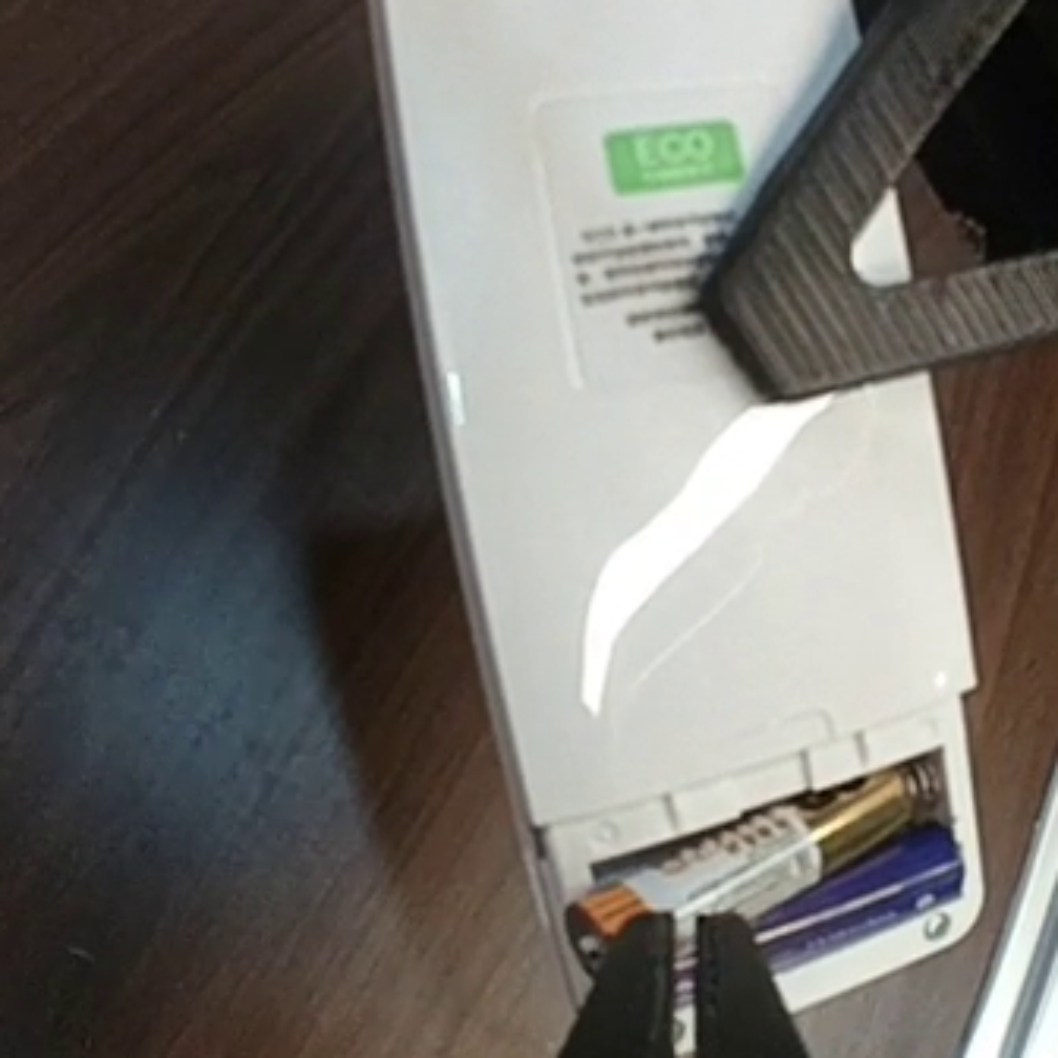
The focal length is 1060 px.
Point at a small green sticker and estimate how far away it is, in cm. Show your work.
Pixel: (672, 155)
Edge pixels: (607, 166), (739, 148)
Size in the image = √((739 - 607)² + (166 - 148)²) = 133 px
Actual size ≈ 1.4 cm
Depth = focal length · actual size / size in the image = 1060 · 1.4 / 133 = 11.2 cm
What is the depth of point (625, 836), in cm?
10.4
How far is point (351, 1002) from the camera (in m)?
0.186
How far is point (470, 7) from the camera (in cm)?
10.1
